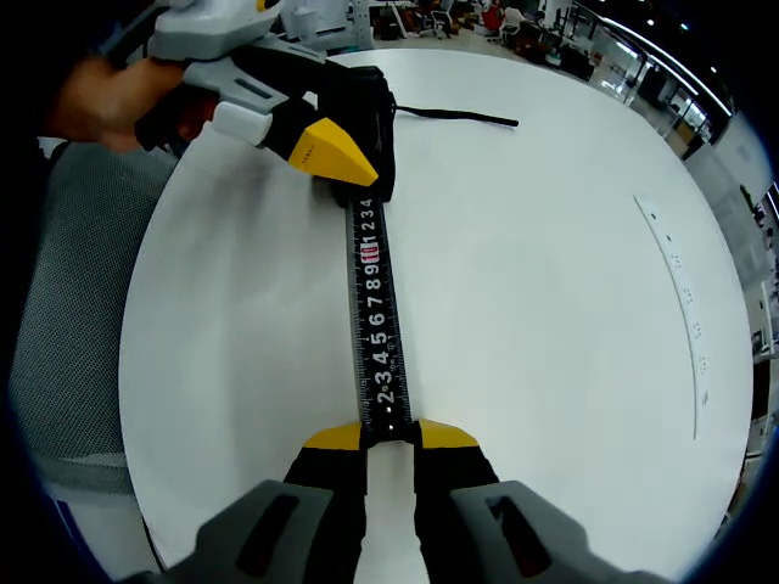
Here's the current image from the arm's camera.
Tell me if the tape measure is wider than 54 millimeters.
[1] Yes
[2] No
2

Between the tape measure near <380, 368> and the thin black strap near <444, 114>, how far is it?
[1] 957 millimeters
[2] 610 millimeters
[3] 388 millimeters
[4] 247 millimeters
4

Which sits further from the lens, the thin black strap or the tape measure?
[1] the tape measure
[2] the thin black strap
2

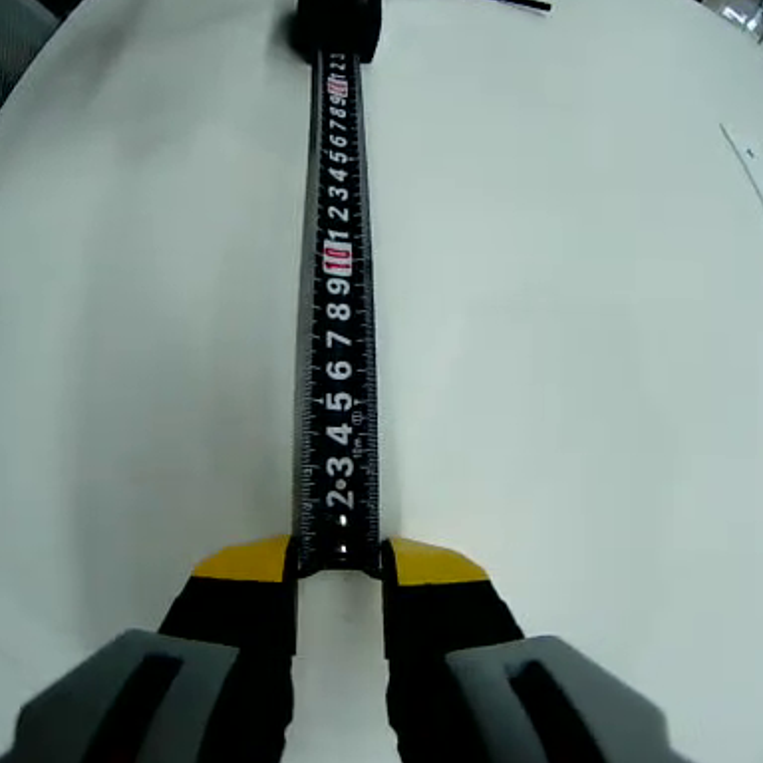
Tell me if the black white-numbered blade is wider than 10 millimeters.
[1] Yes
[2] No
1

